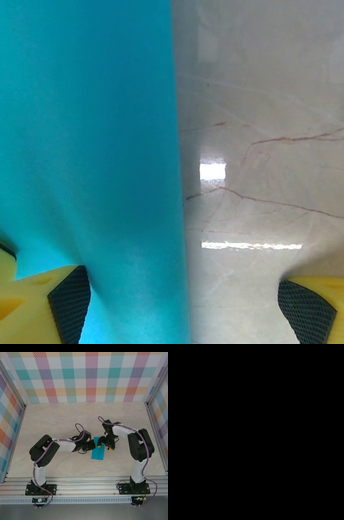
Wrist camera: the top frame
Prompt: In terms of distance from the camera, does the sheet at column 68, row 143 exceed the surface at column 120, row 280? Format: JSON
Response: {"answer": false}

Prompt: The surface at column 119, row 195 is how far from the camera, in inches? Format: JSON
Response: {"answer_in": 2.9}

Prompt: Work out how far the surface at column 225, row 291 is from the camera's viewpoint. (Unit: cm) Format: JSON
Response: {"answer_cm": 9.3}

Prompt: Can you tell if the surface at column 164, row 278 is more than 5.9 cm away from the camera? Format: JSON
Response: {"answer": true}

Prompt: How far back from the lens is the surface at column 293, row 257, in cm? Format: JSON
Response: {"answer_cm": 7.7}

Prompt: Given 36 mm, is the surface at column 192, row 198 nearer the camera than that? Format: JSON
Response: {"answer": false}

